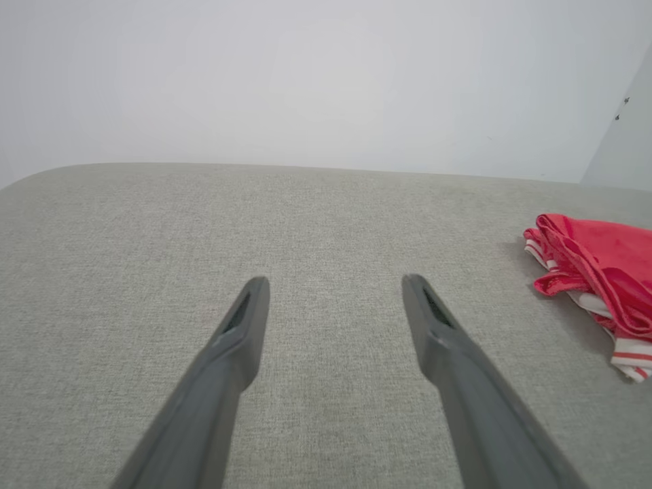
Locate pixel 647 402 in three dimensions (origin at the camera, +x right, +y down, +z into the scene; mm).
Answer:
(212, 105, 208)

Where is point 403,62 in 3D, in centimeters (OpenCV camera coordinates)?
(13.2, -31.4, 55.9)

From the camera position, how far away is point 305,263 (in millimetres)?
284

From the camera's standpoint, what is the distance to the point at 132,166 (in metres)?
0.46

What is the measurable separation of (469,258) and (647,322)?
13.0 cm

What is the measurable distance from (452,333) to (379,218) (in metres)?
0.28

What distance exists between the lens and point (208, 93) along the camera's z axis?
557 mm

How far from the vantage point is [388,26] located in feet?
1.72

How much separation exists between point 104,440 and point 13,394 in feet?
0.22

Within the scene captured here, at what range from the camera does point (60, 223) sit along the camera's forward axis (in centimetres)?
32.6

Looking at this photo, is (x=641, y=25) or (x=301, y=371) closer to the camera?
(x=301, y=371)

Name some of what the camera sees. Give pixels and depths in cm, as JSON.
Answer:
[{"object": "garment", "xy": [651, 285], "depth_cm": 23.0}]

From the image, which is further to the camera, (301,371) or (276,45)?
(276,45)

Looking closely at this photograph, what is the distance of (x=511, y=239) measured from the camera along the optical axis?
1.081 feet

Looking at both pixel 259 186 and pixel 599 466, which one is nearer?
pixel 599 466

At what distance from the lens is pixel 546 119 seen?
64.4 centimetres

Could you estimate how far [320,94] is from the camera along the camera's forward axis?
57.6 centimetres

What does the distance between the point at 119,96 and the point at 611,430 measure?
2.359 feet
